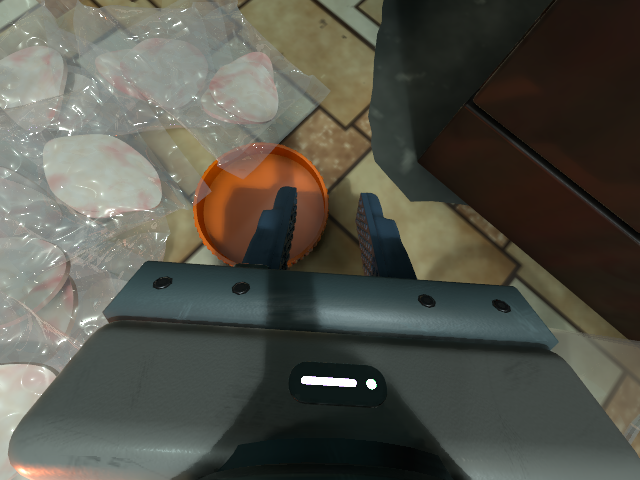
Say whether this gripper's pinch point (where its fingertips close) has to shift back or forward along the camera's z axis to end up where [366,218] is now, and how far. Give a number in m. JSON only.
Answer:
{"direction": "back", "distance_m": 0.029}

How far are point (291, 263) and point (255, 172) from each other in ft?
0.28

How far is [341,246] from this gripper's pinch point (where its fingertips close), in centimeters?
6.5

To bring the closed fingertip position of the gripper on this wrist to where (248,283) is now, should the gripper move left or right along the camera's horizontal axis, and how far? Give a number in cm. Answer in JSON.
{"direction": "left", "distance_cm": 2.4}

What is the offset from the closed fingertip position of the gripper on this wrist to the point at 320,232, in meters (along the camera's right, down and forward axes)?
(-0.004, 0.016, 0.043)

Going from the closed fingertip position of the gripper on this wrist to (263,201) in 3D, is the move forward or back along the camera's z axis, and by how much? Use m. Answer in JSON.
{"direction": "forward", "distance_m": 0.060}

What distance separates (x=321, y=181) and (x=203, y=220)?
0.10 metres

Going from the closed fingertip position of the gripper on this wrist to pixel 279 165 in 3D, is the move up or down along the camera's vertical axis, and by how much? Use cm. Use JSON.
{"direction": "up", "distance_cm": 4.2}

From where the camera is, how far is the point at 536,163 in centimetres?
15.9

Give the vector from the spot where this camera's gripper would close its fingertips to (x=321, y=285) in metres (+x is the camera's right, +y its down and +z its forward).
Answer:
(-0.004, 0.034, -0.088)

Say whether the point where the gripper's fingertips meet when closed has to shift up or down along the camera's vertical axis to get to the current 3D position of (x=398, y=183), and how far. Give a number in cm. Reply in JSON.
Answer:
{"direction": "up", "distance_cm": 2.8}

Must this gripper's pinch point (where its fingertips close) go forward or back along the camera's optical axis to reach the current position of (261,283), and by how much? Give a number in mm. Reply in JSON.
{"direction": "back", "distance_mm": 89}

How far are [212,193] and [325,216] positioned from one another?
0.318 ft

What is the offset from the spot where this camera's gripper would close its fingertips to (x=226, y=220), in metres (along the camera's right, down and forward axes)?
(-0.081, 0.006, 0.056)

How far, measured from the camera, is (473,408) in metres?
0.05

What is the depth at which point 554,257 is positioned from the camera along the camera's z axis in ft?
0.67

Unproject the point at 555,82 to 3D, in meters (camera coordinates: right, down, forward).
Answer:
(0.107, -0.072, 0.122)

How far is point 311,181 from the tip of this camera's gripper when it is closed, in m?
0.07

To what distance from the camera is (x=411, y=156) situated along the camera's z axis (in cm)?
23.8

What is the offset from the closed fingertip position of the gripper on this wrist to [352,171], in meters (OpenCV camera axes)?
(0.024, -0.038, 0.070)
